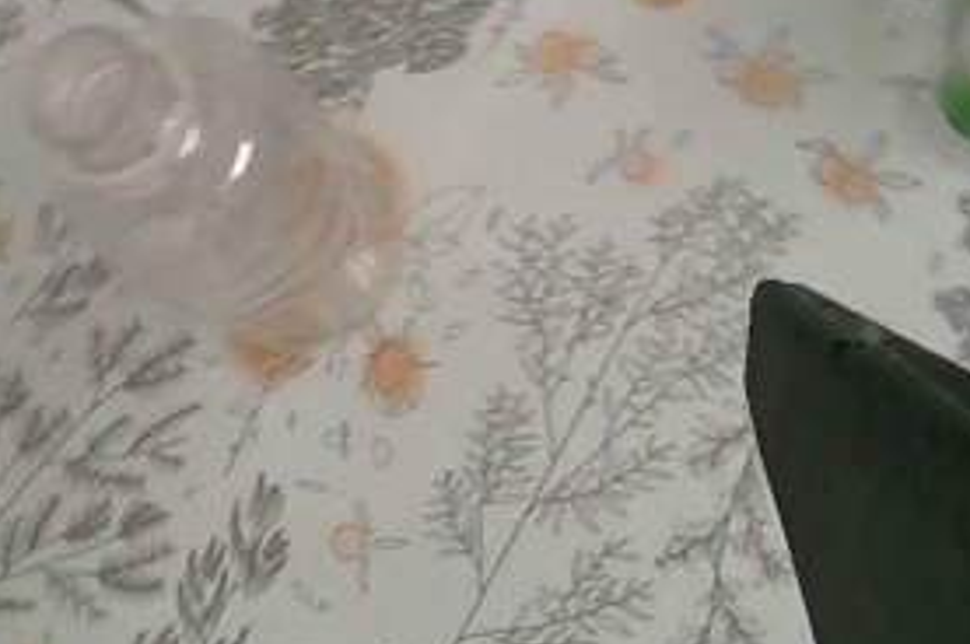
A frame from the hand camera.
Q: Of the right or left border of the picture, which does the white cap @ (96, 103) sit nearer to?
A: left
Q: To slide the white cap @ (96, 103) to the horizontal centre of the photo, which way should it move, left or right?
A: right
